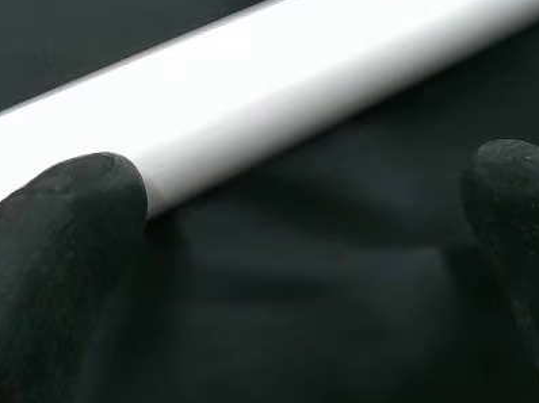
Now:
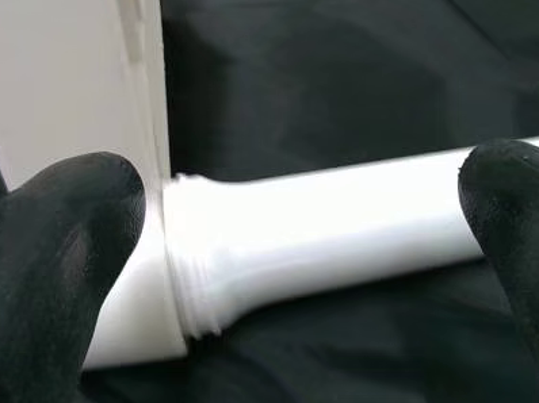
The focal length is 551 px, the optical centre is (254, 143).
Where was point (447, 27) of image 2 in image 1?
out of view
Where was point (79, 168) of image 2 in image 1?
on the gripper
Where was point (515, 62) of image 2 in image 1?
out of view
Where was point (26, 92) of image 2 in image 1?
out of view
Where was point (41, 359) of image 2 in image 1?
on the gripper
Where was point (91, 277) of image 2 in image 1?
on the gripper
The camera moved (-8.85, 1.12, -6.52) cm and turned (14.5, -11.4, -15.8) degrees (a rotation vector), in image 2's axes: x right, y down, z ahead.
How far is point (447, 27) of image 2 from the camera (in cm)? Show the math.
In image 1: out of view, so can't triangulate
Depth by eye: about 30.8 cm
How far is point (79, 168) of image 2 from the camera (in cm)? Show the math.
In image 1: it moves with the camera, so can't triangulate
Depth by eye: about 8.6 cm
